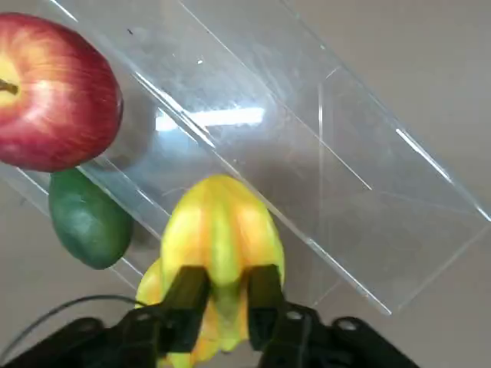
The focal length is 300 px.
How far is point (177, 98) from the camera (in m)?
0.288
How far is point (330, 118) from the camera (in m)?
0.292
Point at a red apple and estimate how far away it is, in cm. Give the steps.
Position in the image: (62, 103)
Opposite edges: (60, 25), (60, 169)
Apparent size = 169 - 25 = 144 px
Actual size ≈ 7.1 cm
Distance = focal length * actual size / apparent size = 300 * 7.1 / 144 = 14.8 cm
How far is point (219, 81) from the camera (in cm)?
28.6
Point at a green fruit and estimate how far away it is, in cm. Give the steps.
Position in the image: (94, 229)
Opposite edges: (49, 187), (122, 254)
Apparent size = sqrt((122 - 49)^2 + (254 - 187)^2) = 99 px
Actual size ≈ 7.7 cm
Distance = focal length * actual size / apparent size = 300 * 7.7 / 99 = 23.3 cm
